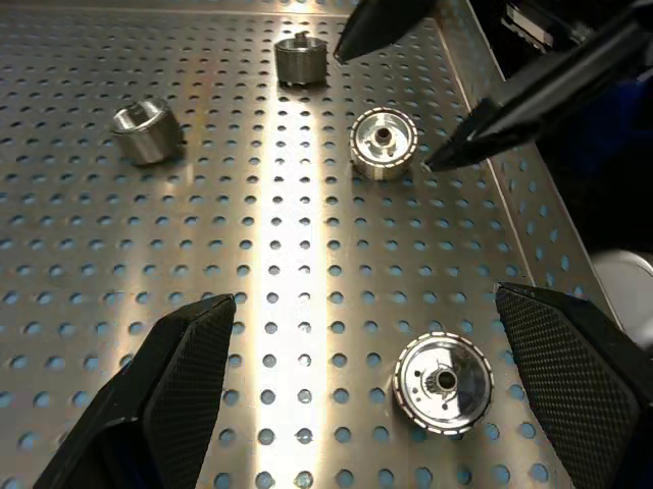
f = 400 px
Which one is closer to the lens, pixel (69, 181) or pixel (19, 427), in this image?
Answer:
pixel (19, 427)
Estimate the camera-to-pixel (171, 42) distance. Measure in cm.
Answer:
29.3
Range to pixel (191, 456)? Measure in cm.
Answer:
7.3
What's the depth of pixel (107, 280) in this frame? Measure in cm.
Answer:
18.8
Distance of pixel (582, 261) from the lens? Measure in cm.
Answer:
19.6
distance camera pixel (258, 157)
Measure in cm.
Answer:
23.4
